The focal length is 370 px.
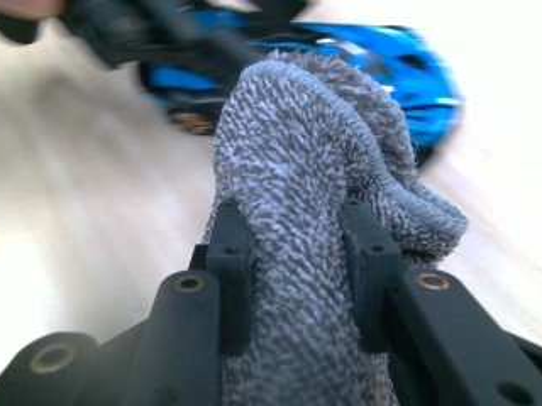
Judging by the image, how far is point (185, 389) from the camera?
4.5 centimetres

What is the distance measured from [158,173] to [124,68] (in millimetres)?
76

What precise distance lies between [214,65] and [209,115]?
0.037 meters

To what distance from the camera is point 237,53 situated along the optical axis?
0.439 ft

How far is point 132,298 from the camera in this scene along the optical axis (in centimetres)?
15.7

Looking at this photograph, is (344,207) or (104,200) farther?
(104,200)

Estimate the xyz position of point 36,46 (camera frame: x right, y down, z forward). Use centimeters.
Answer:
(-14.6, -9.8, 22.1)

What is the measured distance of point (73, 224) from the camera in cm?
17.2

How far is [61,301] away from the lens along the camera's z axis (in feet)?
0.516

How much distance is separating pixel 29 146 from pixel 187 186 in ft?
0.305

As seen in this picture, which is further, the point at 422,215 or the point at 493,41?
the point at 493,41

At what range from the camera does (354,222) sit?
0.238 ft

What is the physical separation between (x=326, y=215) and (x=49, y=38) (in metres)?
0.237

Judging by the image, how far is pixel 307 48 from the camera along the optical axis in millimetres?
169

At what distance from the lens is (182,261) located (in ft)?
0.532

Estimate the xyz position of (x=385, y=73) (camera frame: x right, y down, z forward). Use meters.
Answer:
(0.052, -0.059, 0.170)

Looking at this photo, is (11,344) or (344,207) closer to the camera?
(344,207)

